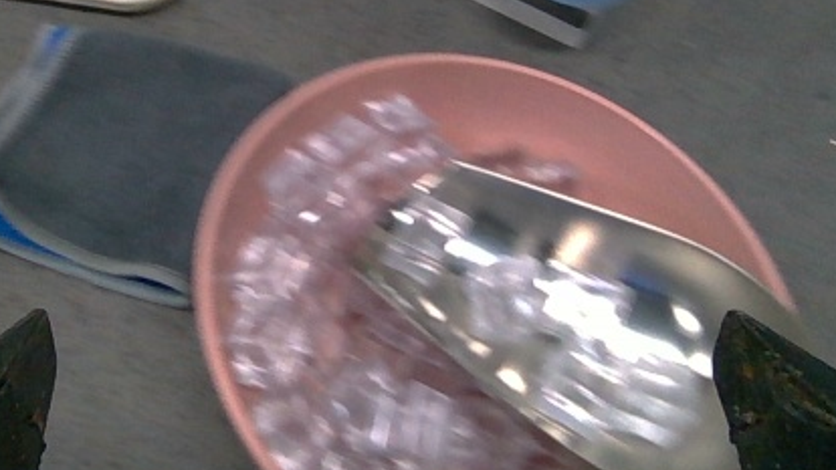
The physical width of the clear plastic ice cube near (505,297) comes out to 3 cm.
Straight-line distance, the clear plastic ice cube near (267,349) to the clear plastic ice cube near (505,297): 8 cm.
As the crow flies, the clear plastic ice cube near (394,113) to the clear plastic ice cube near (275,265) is 8 cm.
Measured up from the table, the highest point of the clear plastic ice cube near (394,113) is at 9 cm.
